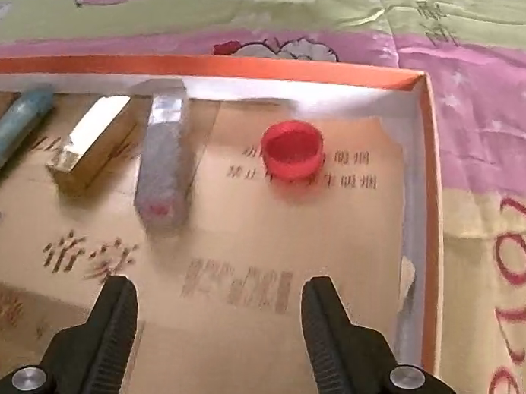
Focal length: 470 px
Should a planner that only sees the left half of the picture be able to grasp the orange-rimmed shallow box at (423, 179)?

no

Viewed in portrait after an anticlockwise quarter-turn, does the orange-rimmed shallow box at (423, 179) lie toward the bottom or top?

top

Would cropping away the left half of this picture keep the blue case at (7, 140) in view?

no

